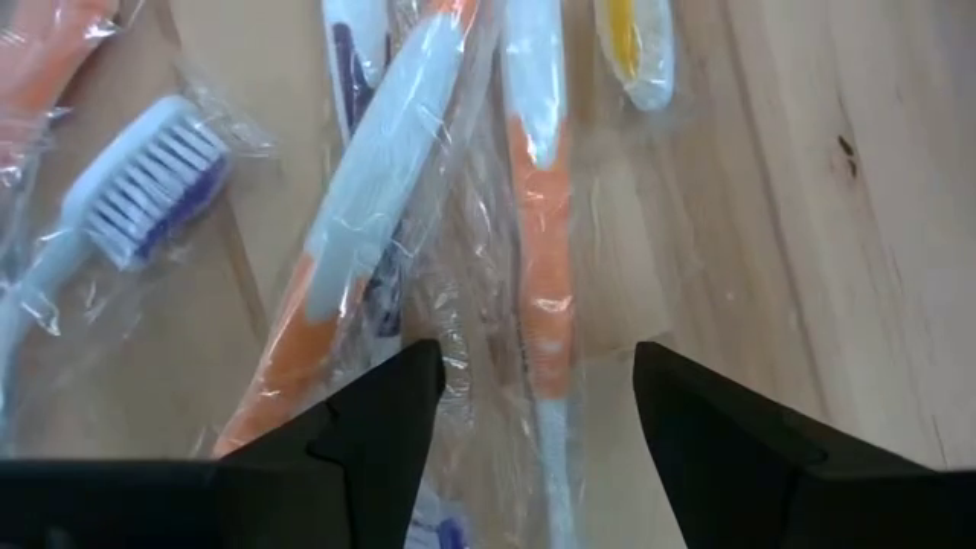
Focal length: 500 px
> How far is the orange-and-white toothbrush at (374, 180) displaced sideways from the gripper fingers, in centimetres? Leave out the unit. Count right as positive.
-3
